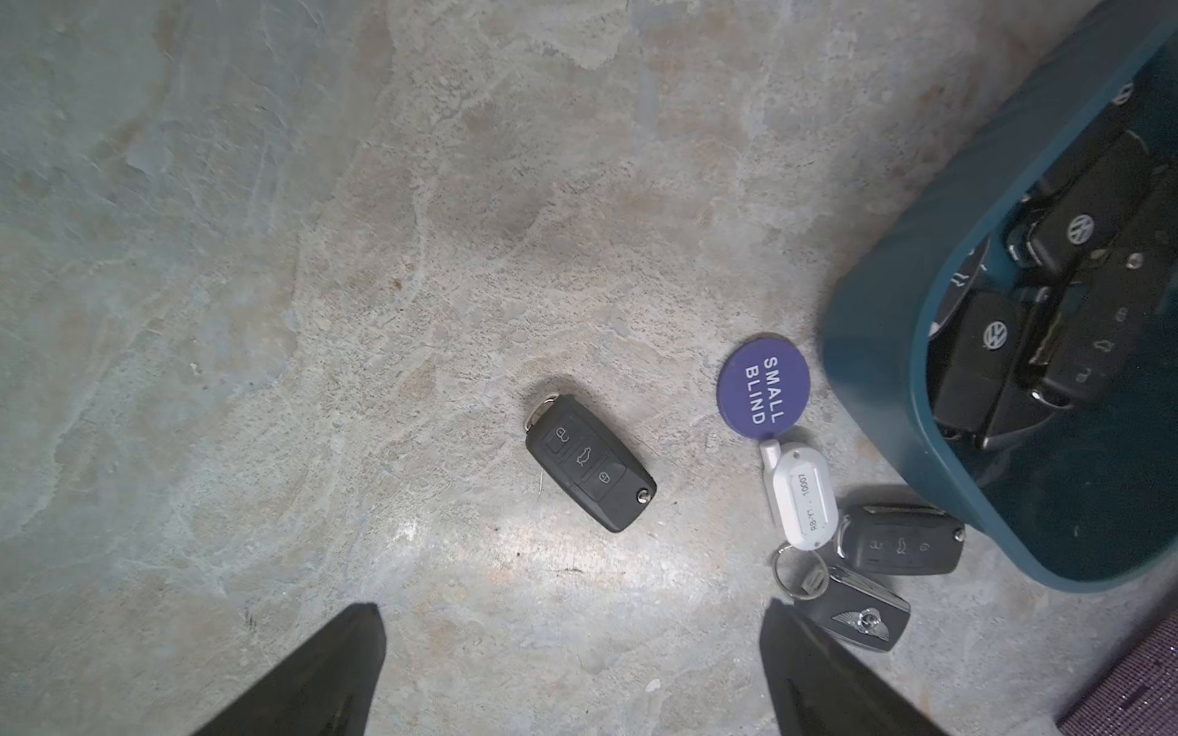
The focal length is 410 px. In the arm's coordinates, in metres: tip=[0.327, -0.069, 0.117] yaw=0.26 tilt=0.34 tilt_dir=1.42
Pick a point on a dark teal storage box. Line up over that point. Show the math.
Dark teal storage box: at (1045, 517)
Spot straight below the gripper: (546, 471)
Error right in the picture ≈ 0.234 m
Error up in the picture ≈ -0.025 m
Picture right, in the arm's axes = (cos(yaw), sin(yaw)) = (cos(0.26), sin(0.26)) = (0.966, 0.257)
Picture up, in the arm's axes = (-sin(yaw), cos(yaw)) = (-0.257, 0.966)
Move = error right × picture right + error up × picture up = 0.234 × (0.966, 0.257) + (-0.025) × (-0.257, 0.966) = (0.232, 0.036) m
Target = tip + move = (0.327, -0.069) + (0.232, 0.036) = (0.559, -0.033) m
Distance to move = √(0.232² + 0.036²) = 0.235 m
Lined up already (within 0.02 m)? 0.235 ≥ 0.02, so no
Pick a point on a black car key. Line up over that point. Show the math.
Black car key: at (574, 446)
Spot straight below the gripper: (546, 471)
Error right in the picture ≈ 0.013 m
Error up in the picture ≈ 0.010 m
Picture right, in the arm's axes = (cos(yaw), sin(yaw)) = (cos(0.26), sin(0.26)) = (0.966, 0.257)
Picture up, in the arm's axes = (-sin(yaw), cos(yaw)) = (-0.257, 0.966)
Move = error right × picture right + error up × picture up = 0.013 × (0.966, 0.257) + 0.010 × (-0.257, 0.966) = (0.010, 0.013) m
Target = tip + move = (0.327, -0.069) + (0.010, 0.013) = (0.337, -0.056) m
Distance to move = √(0.010² + 0.013²) = 0.016 m
Lined up already (within 0.02 m)? 0.016 < 0.02, so yes
